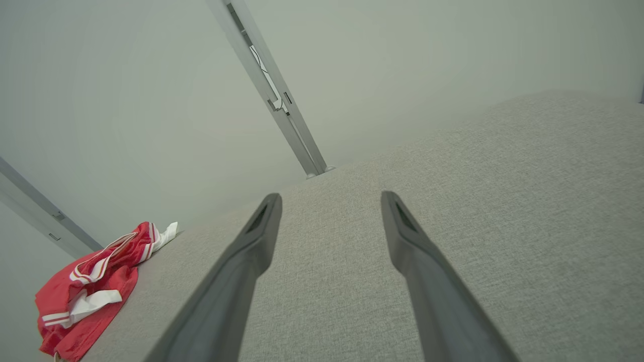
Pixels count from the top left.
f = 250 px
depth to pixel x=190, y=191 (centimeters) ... 87.9
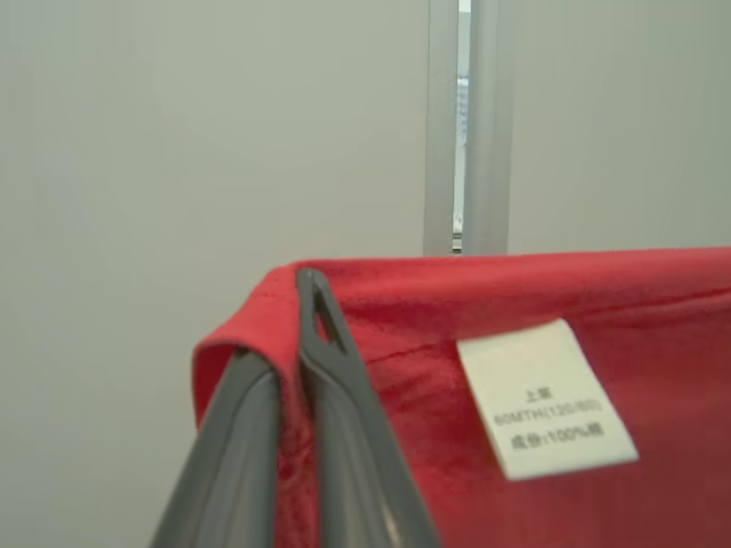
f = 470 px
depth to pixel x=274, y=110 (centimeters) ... 36.6
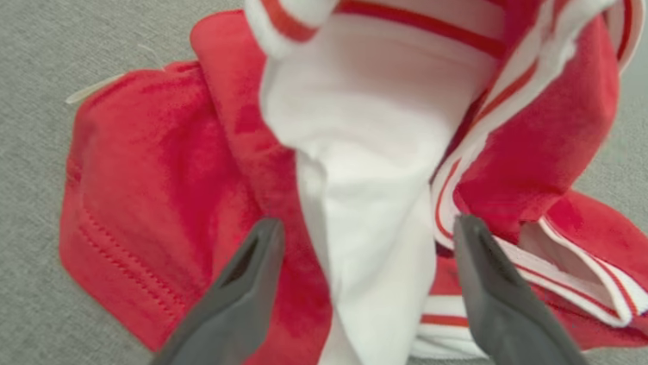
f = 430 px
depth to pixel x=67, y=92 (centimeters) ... 18.8
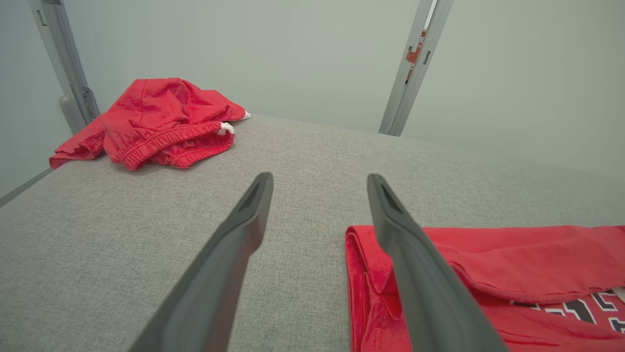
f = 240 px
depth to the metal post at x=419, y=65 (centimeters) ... 65.7
